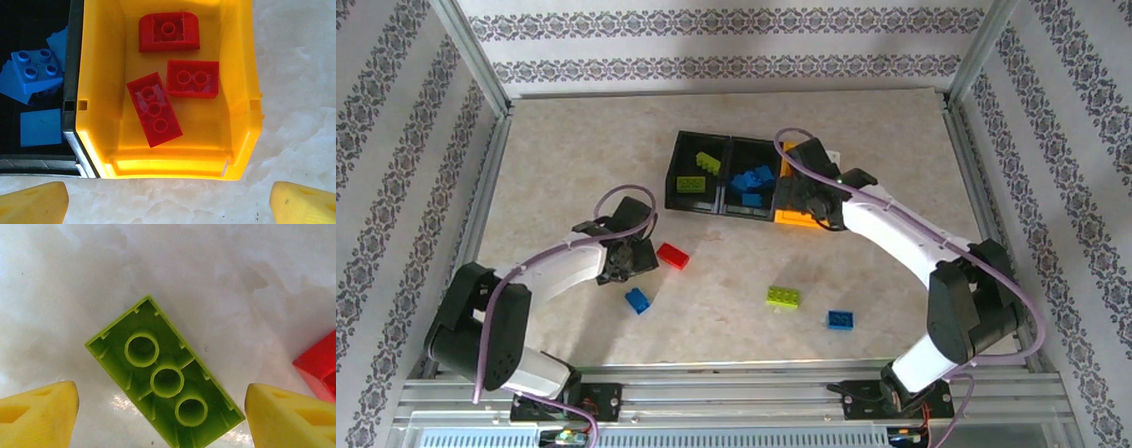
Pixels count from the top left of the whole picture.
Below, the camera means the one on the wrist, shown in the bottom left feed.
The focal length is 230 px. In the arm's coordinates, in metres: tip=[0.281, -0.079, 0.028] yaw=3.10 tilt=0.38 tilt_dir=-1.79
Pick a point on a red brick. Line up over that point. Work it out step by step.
Red brick: at (328, 364)
Going straight down, the gripper lands at: (161, 392)
Offset right in the picture ≈ 0.068 m
Offset up in the picture ≈ 0.012 m
Picture right, in the arm's axes = (cos(yaw), sin(yaw)) = (cos(3.10), sin(3.10)) = (-0.999, 0.042)
Picture up, in the arm's axes = (-sin(yaw), cos(yaw)) = (-0.042, -0.999)
Move = offset right * picture right + offset up * picture up = 0.068 * (-0.999, 0.042) + 0.012 * (-0.042, -0.999) = (-0.068, -0.009) m
New position = tip + move = (0.281, -0.079) + (-0.068, -0.009) = (0.213, -0.088) m
Length of the move = sqrt((-0.068)^2 + (-0.009)^2) = 0.069 m
Lined up before moving (within 0.02 m)? 0.069 >= 0.02, so no
